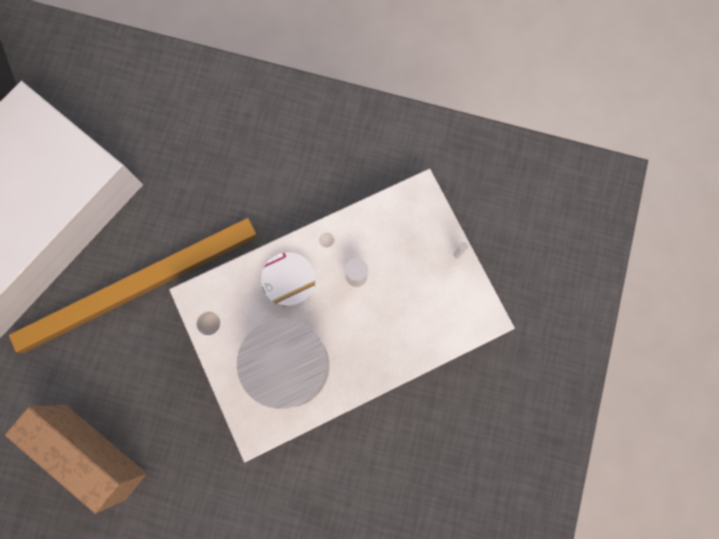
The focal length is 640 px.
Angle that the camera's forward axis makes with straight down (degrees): 11
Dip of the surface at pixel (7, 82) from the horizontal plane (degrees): 90
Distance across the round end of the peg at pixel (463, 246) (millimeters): 5
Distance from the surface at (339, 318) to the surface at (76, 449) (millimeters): 149
